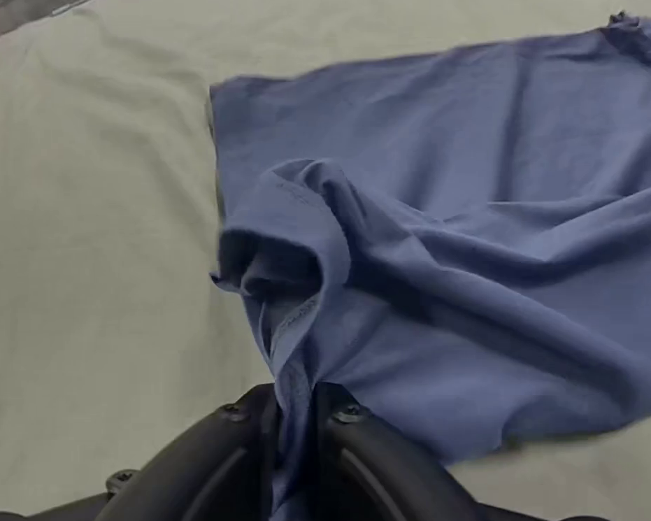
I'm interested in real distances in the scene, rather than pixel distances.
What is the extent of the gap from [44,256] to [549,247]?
311 millimetres

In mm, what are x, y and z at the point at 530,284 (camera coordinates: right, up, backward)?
(94, -13, -169)

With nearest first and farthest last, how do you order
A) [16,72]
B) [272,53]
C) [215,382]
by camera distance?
[215,382] → [272,53] → [16,72]

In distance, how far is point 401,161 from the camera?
238 millimetres

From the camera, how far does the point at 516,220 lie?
0.19 metres

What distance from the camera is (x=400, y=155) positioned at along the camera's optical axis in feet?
0.80

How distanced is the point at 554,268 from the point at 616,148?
0.14 m

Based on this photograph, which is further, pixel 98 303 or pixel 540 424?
pixel 98 303

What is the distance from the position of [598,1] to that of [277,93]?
1.880 feet

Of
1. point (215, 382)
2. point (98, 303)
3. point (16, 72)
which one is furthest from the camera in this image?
point (16, 72)

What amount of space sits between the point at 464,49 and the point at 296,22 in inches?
7.87

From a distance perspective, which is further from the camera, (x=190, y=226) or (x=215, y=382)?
(x=190, y=226)

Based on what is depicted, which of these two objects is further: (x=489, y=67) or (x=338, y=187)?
(x=489, y=67)

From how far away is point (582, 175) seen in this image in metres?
0.21

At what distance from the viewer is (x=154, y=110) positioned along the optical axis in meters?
0.32

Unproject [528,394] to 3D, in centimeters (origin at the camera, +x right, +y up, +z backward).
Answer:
(8.2, -5.5, -14.3)

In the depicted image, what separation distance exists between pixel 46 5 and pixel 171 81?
4.34 metres

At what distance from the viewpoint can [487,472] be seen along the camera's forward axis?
5.54 inches

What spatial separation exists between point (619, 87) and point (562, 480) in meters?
0.33

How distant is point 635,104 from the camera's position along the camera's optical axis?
250 mm

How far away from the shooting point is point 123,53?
414 mm

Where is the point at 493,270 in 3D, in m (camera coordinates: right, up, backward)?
(0.076, -0.006, -0.170)

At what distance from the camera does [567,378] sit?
14.6 cm
